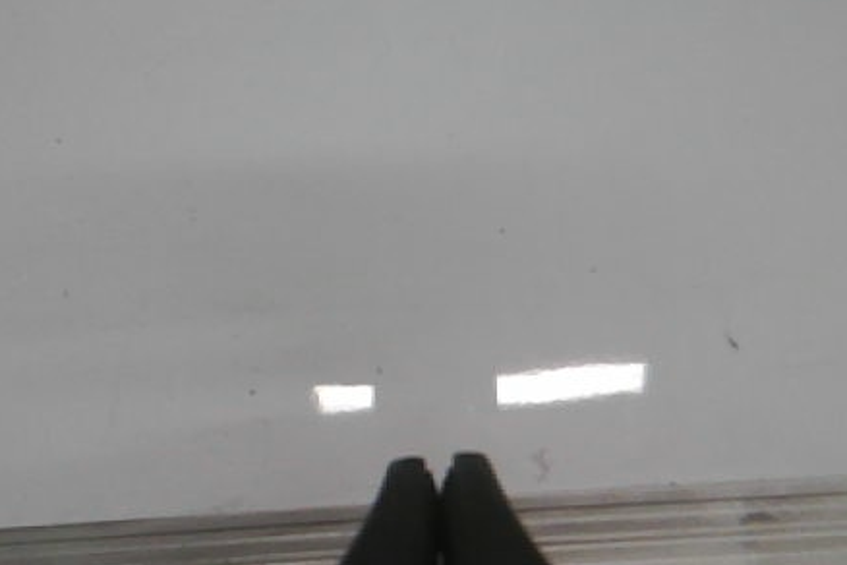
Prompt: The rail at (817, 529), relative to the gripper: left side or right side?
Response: Hmm, right.

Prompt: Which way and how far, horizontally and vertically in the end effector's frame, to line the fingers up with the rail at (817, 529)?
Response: Move 69 millimeters to the right and 34 millimeters down.

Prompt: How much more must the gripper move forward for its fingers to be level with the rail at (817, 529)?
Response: The rail at (817, 529) is 45 millimeters ahead.

